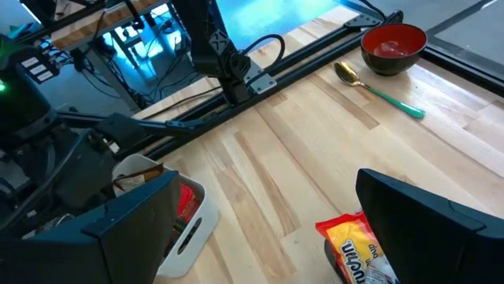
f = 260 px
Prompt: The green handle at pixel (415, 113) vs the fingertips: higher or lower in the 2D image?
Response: The green handle at pixel (415, 113) is higher in the 2D image.

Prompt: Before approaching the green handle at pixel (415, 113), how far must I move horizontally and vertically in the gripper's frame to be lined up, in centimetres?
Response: Move 28.1 cm right and 5.8 cm down.

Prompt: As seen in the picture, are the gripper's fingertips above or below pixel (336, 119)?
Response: The gripper's fingertips appear below pixel (336, 119) in the picture.

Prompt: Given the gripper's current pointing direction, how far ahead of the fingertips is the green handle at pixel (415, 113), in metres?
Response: 0.343 m.

